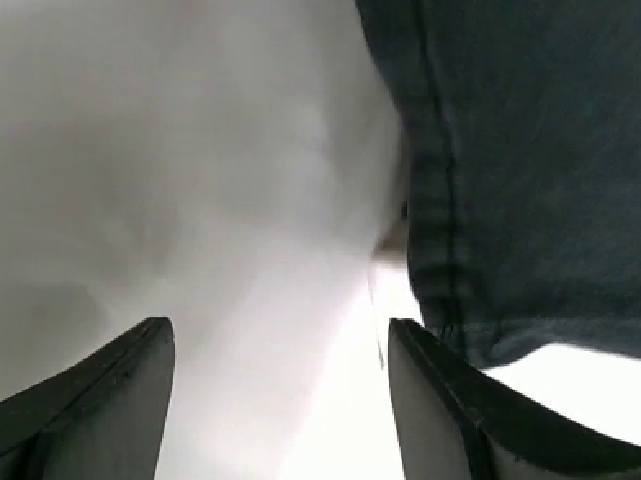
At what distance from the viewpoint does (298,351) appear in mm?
251

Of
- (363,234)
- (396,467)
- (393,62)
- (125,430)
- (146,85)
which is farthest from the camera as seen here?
(396,467)

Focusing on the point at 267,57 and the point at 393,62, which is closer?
the point at 267,57

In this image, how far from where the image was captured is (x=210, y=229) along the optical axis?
0.588ft

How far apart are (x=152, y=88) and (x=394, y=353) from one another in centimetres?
8.0

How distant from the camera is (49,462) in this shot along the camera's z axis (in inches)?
3.02

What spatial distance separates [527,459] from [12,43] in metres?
0.11

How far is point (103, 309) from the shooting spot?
0.15m

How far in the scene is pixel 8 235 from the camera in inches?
4.78

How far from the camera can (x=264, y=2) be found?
172mm

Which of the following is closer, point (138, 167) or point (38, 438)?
point (38, 438)

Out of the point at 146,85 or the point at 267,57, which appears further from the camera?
the point at 267,57

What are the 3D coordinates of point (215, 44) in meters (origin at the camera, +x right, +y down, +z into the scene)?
(-0.027, -0.049, 0.160)

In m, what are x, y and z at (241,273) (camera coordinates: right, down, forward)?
(-0.025, 0.010, 0.199)

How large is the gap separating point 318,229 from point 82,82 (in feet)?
0.40

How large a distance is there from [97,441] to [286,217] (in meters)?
0.13

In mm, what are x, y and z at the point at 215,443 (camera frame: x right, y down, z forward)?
(-36, 68, 212)

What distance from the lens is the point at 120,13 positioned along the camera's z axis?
0.13m

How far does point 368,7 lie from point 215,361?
0.404 ft

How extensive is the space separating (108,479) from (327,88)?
5.87 inches

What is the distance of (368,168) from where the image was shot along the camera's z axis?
10.08 inches

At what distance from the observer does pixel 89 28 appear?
0.413 ft

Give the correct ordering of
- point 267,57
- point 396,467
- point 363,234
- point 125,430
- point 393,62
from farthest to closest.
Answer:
point 396,467 → point 363,234 → point 393,62 → point 267,57 → point 125,430
